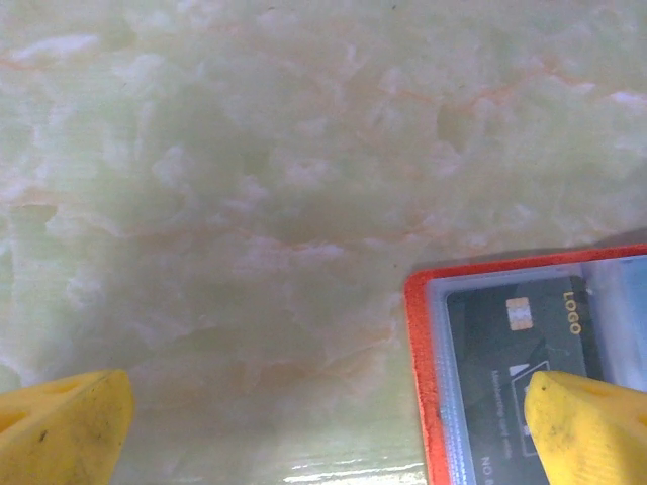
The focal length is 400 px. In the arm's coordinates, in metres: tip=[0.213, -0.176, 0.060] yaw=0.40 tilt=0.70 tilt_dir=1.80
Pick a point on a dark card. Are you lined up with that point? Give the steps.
Dark card: at (526, 328)
Spot straight below the gripper: (308, 348)
Error right in the picture ≈ 0.076 m
Error up in the picture ≈ 0.008 m
Picture right, in the arm's axes = (cos(yaw), sin(yaw)) = (cos(0.40), sin(0.40)) = (0.921, 0.389)
Picture up, in the arm's axes = (-sin(yaw), cos(yaw)) = (-0.389, 0.921)
Move = error right × picture right + error up × picture up = 0.076 × (0.921, 0.389) + 0.008 × (-0.389, 0.921) = (0.067, 0.037) m
Goal = tip + move = (0.213, -0.176) + (0.067, 0.037) = (0.280, -0.139) m
Length of the move = √(0.067² + 0.037²) = 0.077 m
Lined up (within 0.02 m)? 0.077 ≥ 0.02, so no
